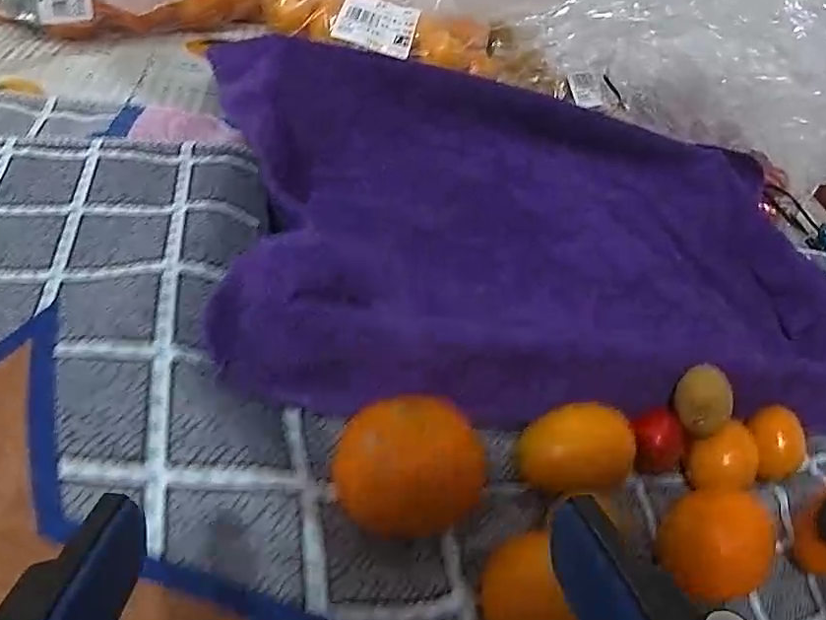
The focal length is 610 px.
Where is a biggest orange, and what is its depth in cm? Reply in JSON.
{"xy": [410, 459], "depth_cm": 15.2}
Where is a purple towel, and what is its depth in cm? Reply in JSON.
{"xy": [514, 255], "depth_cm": 26.6}
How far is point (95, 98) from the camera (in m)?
0.28
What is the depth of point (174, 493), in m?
0.15
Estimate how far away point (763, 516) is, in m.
0.16
